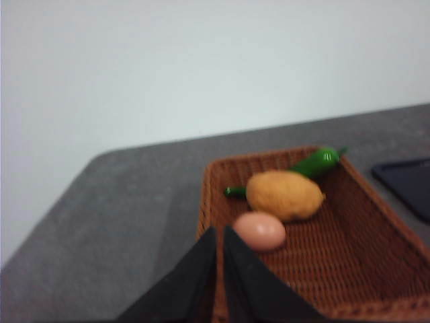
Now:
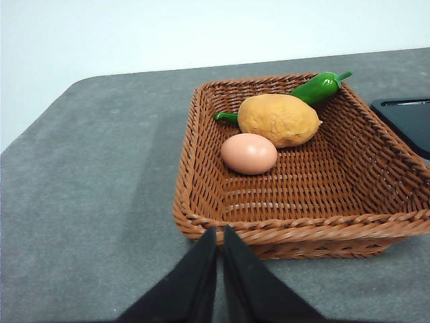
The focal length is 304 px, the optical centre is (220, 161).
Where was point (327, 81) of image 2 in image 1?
[326, 156]
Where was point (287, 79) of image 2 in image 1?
[289, 154]
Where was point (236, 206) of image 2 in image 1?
hidden
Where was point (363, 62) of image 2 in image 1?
[361, 124]
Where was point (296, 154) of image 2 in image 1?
[304, 227]
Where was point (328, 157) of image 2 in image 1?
[334, 228]
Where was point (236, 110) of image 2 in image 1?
[244, 185]
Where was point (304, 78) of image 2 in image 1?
[305, 152]
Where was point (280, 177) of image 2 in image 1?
[290, 252]
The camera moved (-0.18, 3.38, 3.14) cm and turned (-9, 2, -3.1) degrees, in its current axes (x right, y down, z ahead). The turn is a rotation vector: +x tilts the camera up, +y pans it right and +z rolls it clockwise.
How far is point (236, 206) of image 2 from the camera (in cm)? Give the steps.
In image 1: hidden, so can't triangulate
Depth ≈ 29.2 cm
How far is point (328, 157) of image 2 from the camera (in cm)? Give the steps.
In image 1: (334, 228)
Lens distortion: small
Corrected for the turn = (334, 228) rotated by (9, -2, 3.1) degrees = (317, 184)
Parallax in y = 184 − 157 = 27 px
Pixels from centre = 184 − 161 = 23 px
Depth = (focal length × move down − pixels from centre × move ahead) ÷ parallax = (304 × 3.38 − 23 × 3.14) ÷ 27 = (1027.52 − 72.22) ÷ 27 = 955.3 ÷ 27 = 35.4 cm
